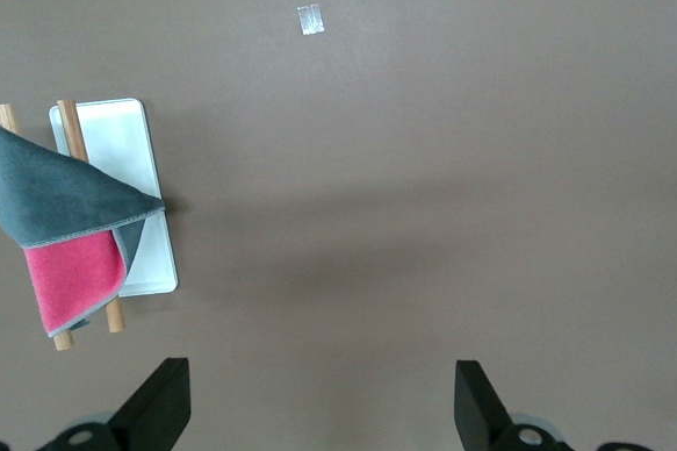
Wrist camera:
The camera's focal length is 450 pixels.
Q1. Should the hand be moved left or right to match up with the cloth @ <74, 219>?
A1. For the cloth @ <74, 219>, it's left.

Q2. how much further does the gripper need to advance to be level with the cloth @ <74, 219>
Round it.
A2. Still 27cm.

